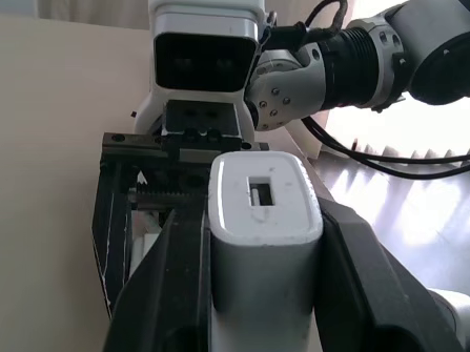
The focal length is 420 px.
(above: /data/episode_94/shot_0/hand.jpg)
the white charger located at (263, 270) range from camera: 8.0 cm
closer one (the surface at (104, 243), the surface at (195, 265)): The surface at (195, 265)
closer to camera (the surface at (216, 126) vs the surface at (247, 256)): The surface at (247, 256)
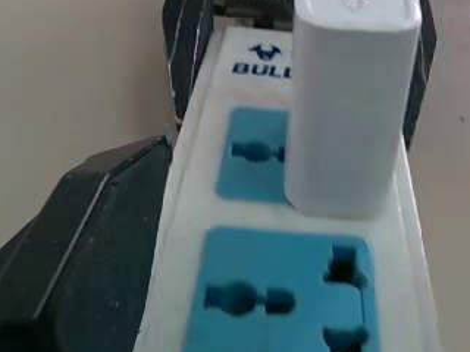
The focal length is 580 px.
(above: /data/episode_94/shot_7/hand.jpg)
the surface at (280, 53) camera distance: 17.5 cm
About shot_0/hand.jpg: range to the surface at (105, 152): 18.3 cm
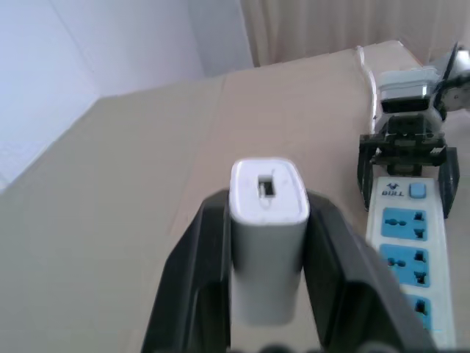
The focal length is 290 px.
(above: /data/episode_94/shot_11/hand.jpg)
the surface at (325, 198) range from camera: 8.5 cm
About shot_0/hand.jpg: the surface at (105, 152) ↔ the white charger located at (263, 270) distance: 12.4 cm
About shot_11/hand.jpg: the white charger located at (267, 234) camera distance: 7.6 cm
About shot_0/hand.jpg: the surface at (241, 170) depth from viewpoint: 9.7 cm
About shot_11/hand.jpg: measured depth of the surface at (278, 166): 9.5 cm
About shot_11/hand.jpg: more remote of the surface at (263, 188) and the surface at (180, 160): The surface at (180, 160)
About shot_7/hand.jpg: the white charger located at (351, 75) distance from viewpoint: 10.4 cm
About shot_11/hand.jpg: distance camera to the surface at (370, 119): 42.9 cm
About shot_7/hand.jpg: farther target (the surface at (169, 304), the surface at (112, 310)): The surface at (169, 304)
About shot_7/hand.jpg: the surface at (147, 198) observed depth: 9.9 cm
